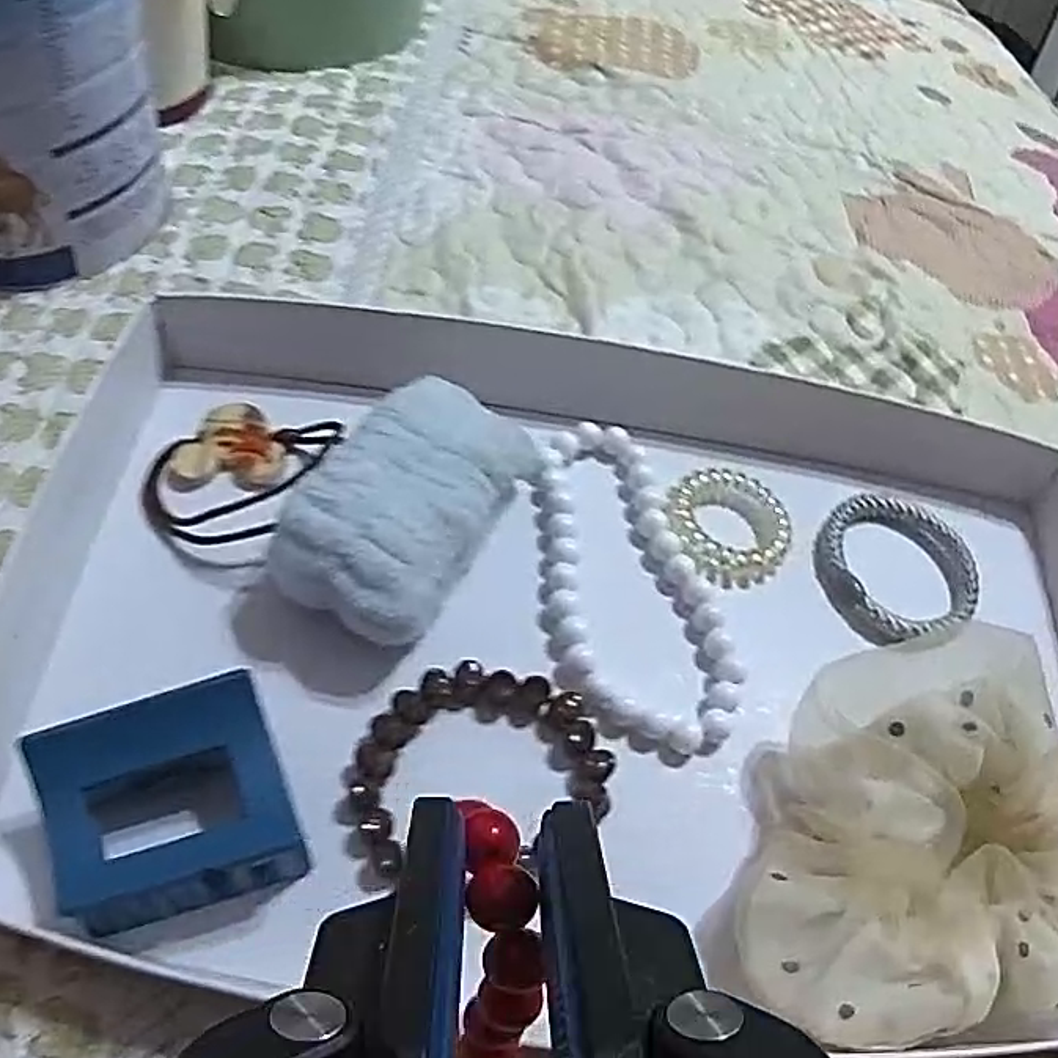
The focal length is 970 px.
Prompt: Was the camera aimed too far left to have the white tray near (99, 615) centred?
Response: No

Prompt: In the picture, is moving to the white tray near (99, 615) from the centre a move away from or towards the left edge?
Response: Towards

